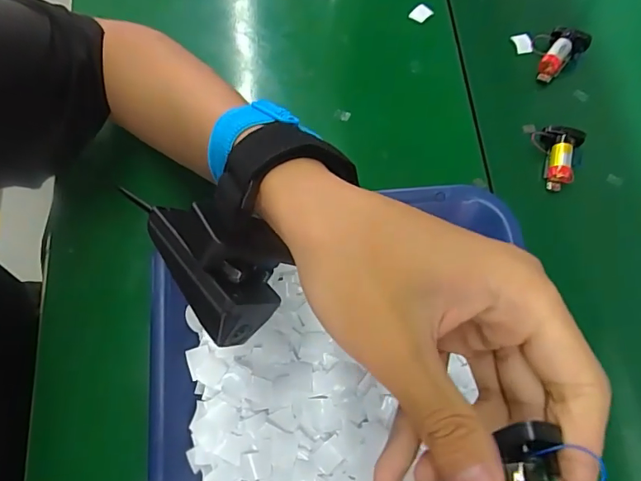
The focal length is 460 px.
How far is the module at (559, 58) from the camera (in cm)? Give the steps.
Edges: (537, 81), (588, 34)
True size ≈ 6.2 cm
Size in the image = √((588 − 537)² + (81 − 34)²) = 69 px
Distance from the camera = focal length × true size ÷ size in the image = 460 × 6.2 ÷ 69 = 41.3 cm
